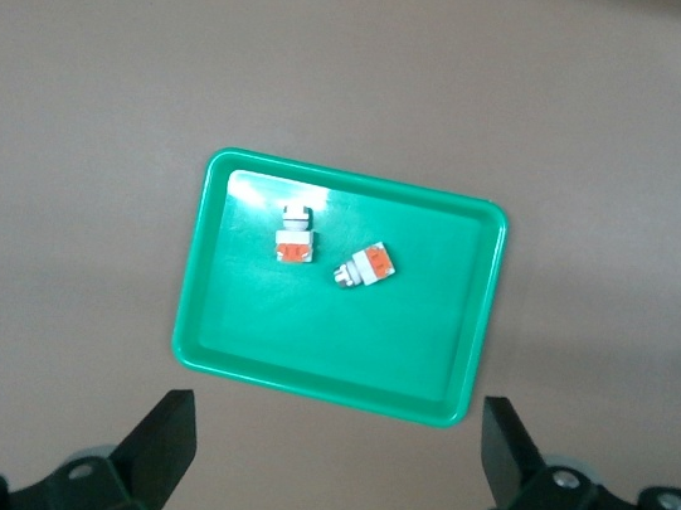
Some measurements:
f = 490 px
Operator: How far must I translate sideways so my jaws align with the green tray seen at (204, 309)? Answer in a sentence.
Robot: The left-right offset of the green tray seen at (204, 309) with respect to the end effector is 0.183 m left.
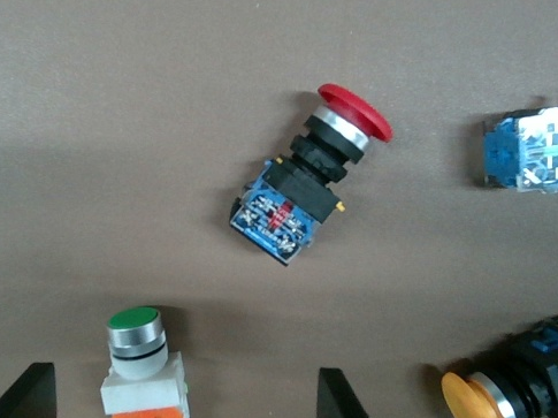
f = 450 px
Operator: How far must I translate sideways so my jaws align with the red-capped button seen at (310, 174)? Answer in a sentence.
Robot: The left-right offset of the red-capped button seen at (310, 174) with respect to the end effector is 0.051 m right.
